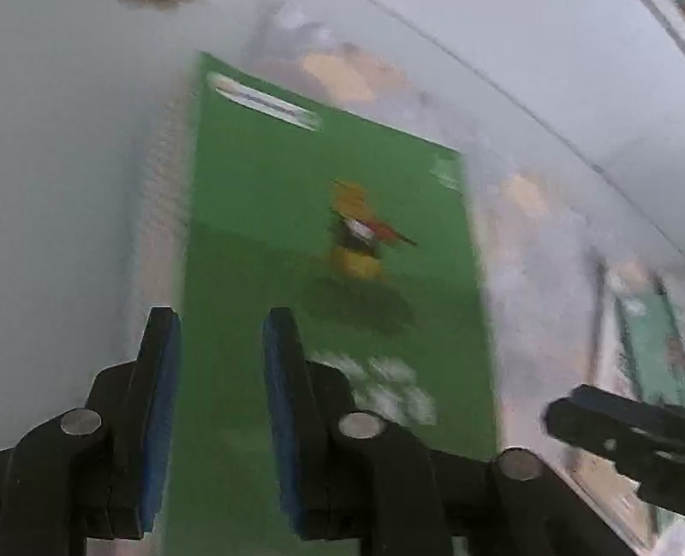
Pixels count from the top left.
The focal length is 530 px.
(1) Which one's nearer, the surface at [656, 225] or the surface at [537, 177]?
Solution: the surface at [537, 177]
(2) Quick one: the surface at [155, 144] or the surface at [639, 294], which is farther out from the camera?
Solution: the surface at [639, 294]
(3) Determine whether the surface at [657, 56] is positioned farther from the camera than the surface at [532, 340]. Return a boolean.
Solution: true
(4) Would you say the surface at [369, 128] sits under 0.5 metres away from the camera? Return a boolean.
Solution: true
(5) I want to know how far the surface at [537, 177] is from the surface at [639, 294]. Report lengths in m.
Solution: approx. 0.173 metres
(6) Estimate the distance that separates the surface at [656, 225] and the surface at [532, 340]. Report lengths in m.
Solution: approx. 0.408 metres
